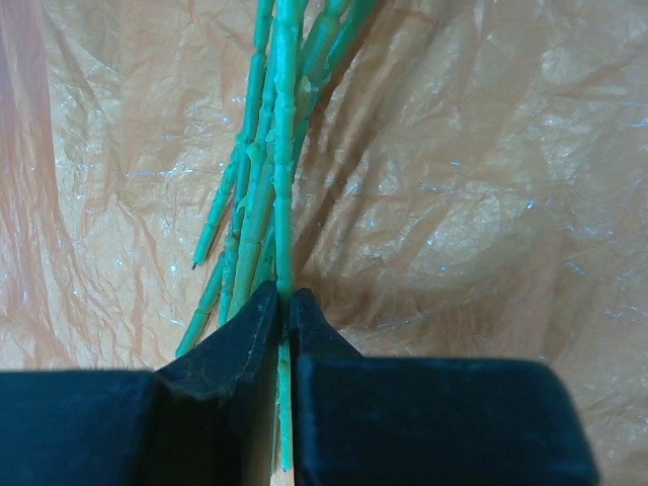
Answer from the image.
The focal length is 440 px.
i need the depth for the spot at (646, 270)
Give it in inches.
4.5 in
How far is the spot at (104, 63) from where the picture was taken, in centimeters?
17.7 cm
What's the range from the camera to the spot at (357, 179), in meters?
0.141 m
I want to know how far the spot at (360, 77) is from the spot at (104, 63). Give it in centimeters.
11.5 cm
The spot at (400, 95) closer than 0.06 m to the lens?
no
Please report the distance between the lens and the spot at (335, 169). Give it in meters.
0.143 m
